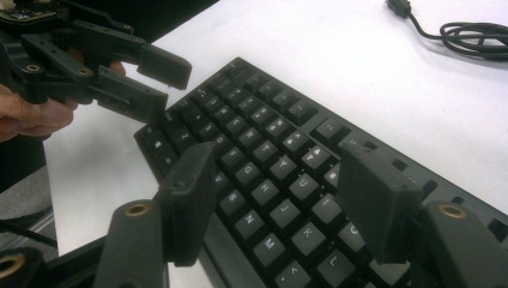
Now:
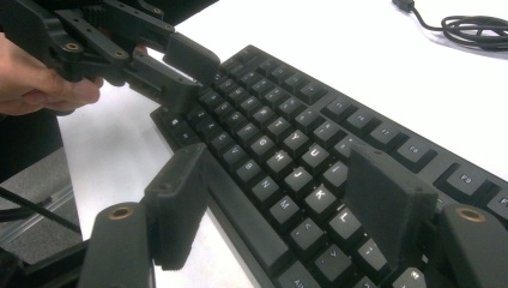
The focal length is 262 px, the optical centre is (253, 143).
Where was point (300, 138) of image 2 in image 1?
[287, 165]
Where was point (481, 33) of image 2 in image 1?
[483, 41]
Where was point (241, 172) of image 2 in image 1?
[224, 204]
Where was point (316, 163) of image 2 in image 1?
[305, 196]
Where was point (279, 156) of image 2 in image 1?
[265, 187]
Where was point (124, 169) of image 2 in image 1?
[106, 195]
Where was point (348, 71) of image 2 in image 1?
[341, 84]
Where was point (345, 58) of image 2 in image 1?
[338, 69]
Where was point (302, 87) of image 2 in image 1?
[291, 105]
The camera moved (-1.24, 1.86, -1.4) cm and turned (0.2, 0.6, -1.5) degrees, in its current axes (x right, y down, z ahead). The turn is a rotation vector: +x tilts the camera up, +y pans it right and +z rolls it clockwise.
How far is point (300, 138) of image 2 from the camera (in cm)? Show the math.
In image 1: (287, 165)
Lens distortion: small
Corrected for the turn = (287, 165) rotated by (-0.2, -0.6, 1.5) degrees = (284, 167)
Parallax in y = 167 - 138 = 29 px
Pixels from centre = 167 - 143 = 24 px
Depth = (focal length × move down - pixels from centre × move ahead) / parallax = (262 × 1.86 - 24 × (-1.4)) / 29 = (487.32 - (-33.6)) / 29 = 520.92 / 29 = 18.0 cm
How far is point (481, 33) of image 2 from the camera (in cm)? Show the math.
In image 1: (483, 41)
Lens distortion: small
Corrected for the turn = (483, 41) rotated by (-0.2, -0.6, 1.5) degrees = (480, 49)
Parallax in y = 49 - 33 = 16 px
Pixels from centre = 49 - 143 = -94 px
Depth = (focal length × move down - pixels from centre × move ahead) / parallax = (262 × 1.86 - (-94) × (-1.4)) / 16 = (487.32 - 131.6) / 16 = 355.72 / 16 = 22.2 cm
